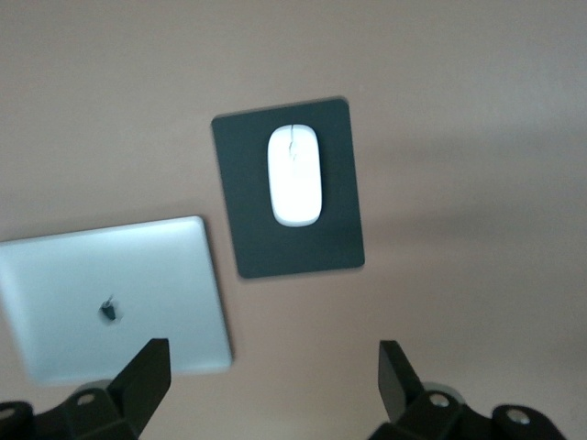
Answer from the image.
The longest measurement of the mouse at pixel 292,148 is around 4.7 in.
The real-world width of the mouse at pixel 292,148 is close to 2.3 in.
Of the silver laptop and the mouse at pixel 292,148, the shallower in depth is the mouse.
